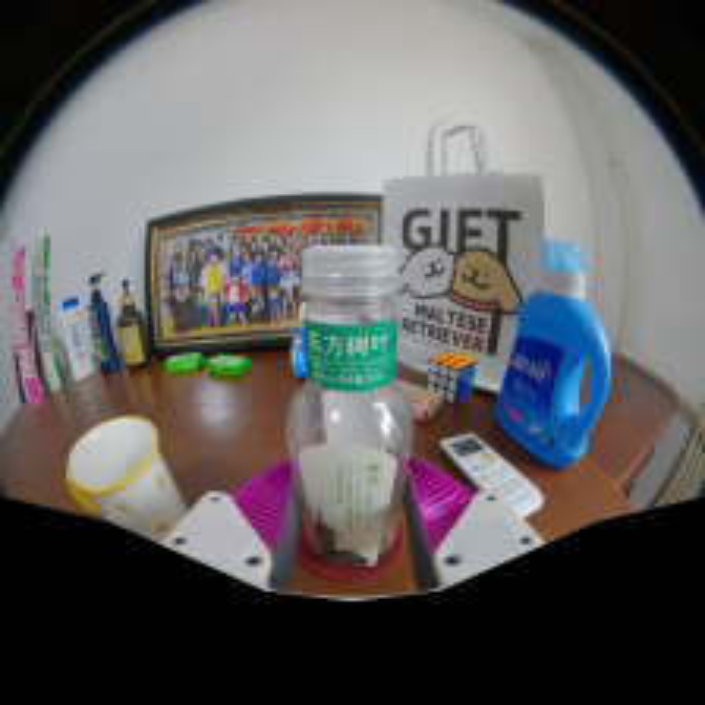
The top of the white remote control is 2.2 centimeters above the table.
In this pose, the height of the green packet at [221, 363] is 2.1 centimeters.
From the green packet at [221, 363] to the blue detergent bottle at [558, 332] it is 51.7 centimeters.
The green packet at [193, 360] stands 2.3 centimeters high.
